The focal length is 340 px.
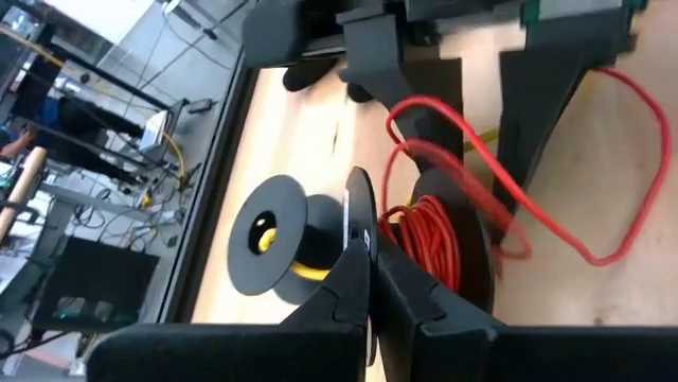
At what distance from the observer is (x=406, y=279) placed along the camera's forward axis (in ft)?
0.245

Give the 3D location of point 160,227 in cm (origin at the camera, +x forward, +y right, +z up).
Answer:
(207.8, -110.2, -20.3)

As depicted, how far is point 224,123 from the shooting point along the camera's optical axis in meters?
0.388

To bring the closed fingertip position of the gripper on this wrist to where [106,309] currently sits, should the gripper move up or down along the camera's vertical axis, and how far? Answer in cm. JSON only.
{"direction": "down", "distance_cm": 63.0}

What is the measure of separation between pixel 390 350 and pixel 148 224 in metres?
2.467

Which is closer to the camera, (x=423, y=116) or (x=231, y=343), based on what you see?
(x=231, y=343)

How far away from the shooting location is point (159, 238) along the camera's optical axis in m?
2.051

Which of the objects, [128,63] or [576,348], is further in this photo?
[128,63]

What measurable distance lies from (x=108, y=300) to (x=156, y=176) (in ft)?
2.826

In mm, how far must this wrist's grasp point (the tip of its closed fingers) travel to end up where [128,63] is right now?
4517

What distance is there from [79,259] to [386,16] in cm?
227.9

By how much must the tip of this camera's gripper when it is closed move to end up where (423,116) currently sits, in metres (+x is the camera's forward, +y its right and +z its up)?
(0.033, 0.024, 0.051)

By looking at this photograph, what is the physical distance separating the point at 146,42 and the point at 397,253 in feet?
14.232

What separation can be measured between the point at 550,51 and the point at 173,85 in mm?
3205

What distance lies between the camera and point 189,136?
228.3 centimetres

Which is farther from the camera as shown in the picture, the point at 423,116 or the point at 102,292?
the point at 102,292

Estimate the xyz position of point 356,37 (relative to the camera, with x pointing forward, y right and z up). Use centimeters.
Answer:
(12.3, 0.5, 5.6)

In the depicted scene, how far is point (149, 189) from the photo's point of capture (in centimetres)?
238.7

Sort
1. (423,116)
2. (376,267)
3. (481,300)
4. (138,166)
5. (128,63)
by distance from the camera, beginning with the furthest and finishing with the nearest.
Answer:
1. (128,63)
2. (138,166)
3. (423,116)
4. (481,300)
5. (376,267)

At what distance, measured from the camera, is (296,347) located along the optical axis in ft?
0.112

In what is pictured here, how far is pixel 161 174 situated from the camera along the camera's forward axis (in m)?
2.339

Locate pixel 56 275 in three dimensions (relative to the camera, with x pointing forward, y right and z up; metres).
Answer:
(1.762, -1.480, -0.420)

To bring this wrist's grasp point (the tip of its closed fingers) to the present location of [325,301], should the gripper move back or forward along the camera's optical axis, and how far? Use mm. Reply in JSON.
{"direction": "back", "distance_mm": 45}

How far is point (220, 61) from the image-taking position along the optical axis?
7.834ft

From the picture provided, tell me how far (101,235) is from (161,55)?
1.903m

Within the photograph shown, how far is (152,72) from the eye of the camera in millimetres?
3256

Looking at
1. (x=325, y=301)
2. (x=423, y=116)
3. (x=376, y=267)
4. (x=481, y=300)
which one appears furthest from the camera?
(x=423, y=116)
